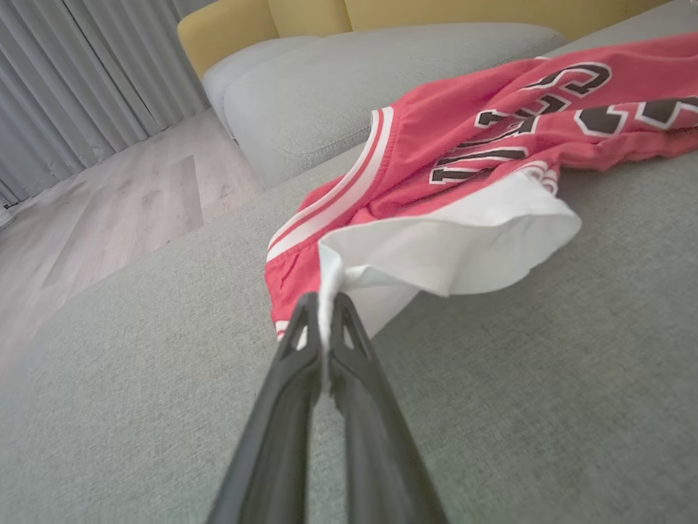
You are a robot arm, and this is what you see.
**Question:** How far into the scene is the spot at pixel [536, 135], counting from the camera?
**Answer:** 8.3in

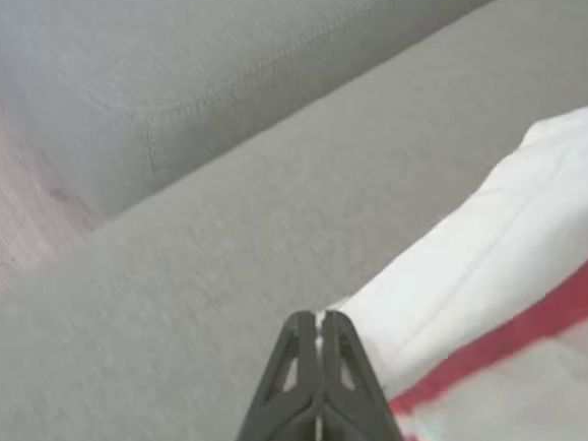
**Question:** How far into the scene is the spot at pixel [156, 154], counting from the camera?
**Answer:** 17.2in

